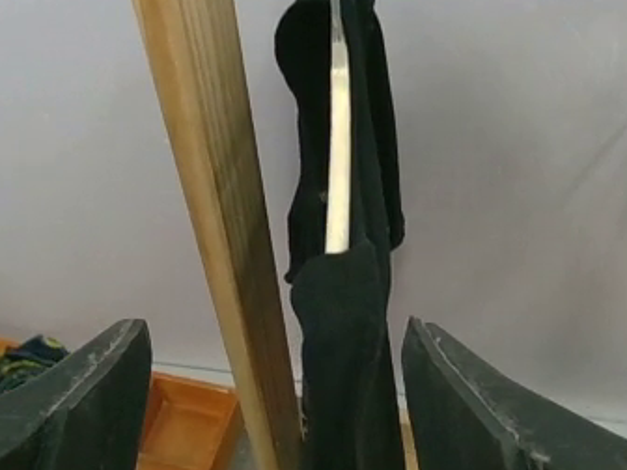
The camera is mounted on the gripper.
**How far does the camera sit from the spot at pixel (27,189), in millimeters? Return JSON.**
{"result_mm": 642}

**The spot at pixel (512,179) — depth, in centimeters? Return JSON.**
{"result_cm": 55.0}

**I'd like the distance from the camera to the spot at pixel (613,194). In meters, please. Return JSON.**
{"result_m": 0.541}

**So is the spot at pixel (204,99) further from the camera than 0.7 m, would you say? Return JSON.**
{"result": false}

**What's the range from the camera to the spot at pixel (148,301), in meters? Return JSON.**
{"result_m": 0.718}

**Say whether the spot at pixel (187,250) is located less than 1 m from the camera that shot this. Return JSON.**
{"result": true}

